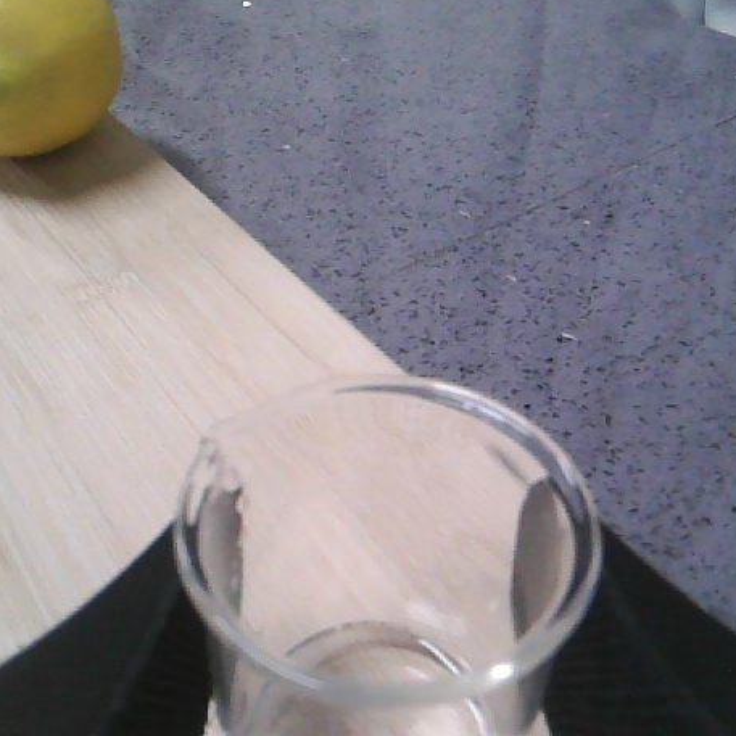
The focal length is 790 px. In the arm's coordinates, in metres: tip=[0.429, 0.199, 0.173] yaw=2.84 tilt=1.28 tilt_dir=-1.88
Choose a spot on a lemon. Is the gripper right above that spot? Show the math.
Lemon: at (8, 50)
Going straight down, the gripper lands at: (391, 604)
Gap right in the image ≈ -0.107 m
Gap up in the image ≈ 0.155 m
Image right, in the arm's axes = (cos(yaw), sin(yaw)) = (cos(2.84), sin(2.84)) = (-0.955, 0.297)
Image up, in the arm's axes = (-sin(yaw), cos(yaw)) = (-0.297, -0.955)
Move = gap right × image right + gap up × image up = -0.107 × (-0.955, 0.297) + 0.155 × (-0.297, -0.955) = (0.056, -0.180) m
New position = tip + move = (0.429, 0.199) + (0.056, -0.180) = (0.485, 0.019) m
Length of the move = √(0.056² + (-0.180)²) = 0.189 m
Lined up (within 0.02 m)? 0.189 ≥ 0.02, so no
